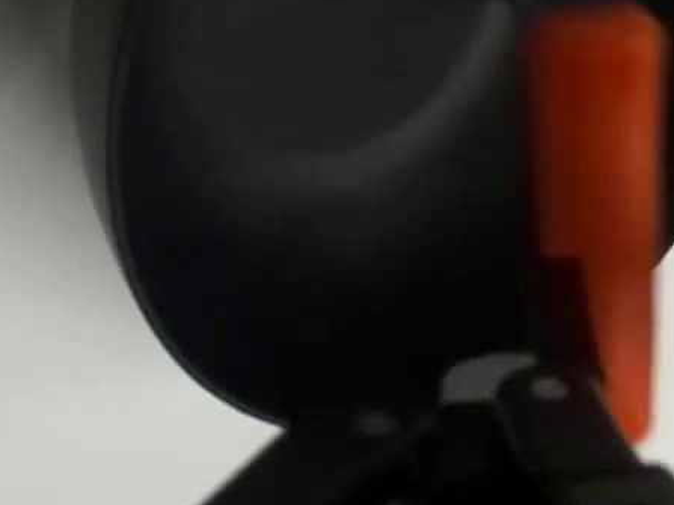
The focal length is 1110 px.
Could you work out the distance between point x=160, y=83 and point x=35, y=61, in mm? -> ~26 millimeters
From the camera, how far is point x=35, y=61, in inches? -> ~10.1 inches
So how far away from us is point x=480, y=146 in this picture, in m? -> ~0.298 meters
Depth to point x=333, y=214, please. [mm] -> ~288 millimeters
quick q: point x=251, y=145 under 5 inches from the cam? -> No
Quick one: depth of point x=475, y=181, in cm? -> ~29.8 centimeters
